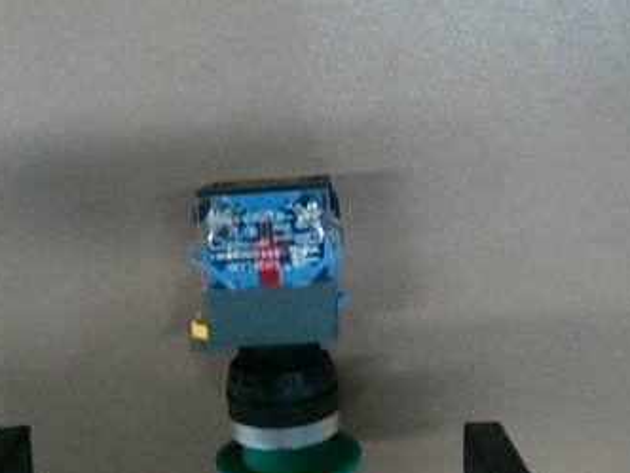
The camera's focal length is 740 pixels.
Q1. What's the distance to pixel (289,31) from the camera position?
[A] 0.495 m [B] 0.309 m [C] 0.192 m
A1. [C] 0.192 m

Q2. How far is pixel (486,52) away from pixel (186,46)?
[A] 0.174 m [B] 0.256 m [C] 0.080 m [D] 0.118 m
A2. [C] 0.080 m

Q3. How far away does pixel (186,46) sit from the point where this was shot?
[A] 0.386 m [B] 0.194 m [C] 0.098 m
A3. [B] 0.194 m

Q4. Which is the more distant of pixel (247,230) and pixel (59,437)?
[A] pixel (59,437) [B] pixel (247,230)
A4. [A] pixel (59,437)

Q5. Give me the depth of pixel (382,263).
[A] 0.118 m [B] 0.068 m [C] 0.205 m [D] 0.039 m
A5. [C] 0.205 m

Q6. Distance of pixel (382,263) relative to pixel (289,31)?
[A] 0.041 m [B] 0.068 m
A6. [B] 0.068 m

Q7. Report the depth value at pixel (534,67).
[A] 0.112 m [B] 0.192 m
A7. [B] 0.192 m

